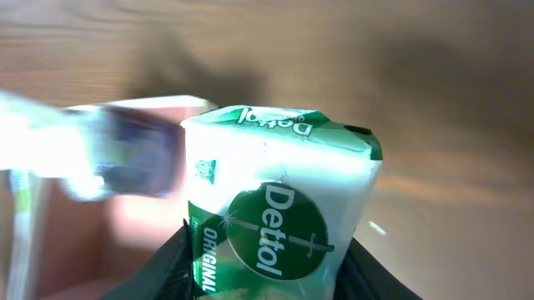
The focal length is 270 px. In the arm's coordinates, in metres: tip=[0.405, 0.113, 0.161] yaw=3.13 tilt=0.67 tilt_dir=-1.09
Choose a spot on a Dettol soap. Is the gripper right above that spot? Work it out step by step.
Dettol soap: at (284, 165)
Where the gripper would land: (263, 248)
Error right in the picture ≈ 0.017 m
Error up in the picture ≈ 0.026 m
Picture right, in the arm's axes = (cos(yaw), sin(yaw)) = (cos(3.13), sin(3.13)) = (-1.000, 0.012)
Picture up, in the arm's axes = (-sin(yaw), cos(yaw)) = (-0.012, -1.000)
Move = error right · picture right + error up · picture up = 0.017 · (-1.000, 0.012) + 0.026 · (-0.012, -1.000) = (-0.017, -0.026) m
Target = tip + move = (0.405, 0.113) + (-0.017, -0.026) = (0.388, 0.087) m
Distance to move = √((-0.017)² + (-0.026)²) = 0.031 m
Lined up (within 0.02 m)? 0.031 ≥ 0.02, so no
